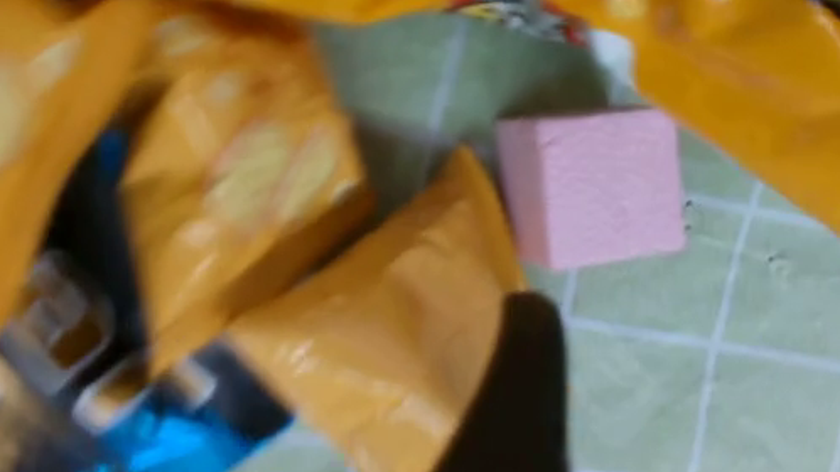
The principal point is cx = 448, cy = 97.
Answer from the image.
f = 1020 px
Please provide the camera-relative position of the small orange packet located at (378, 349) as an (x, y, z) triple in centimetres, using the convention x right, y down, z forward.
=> (-1.6, 5.7, 23.2)
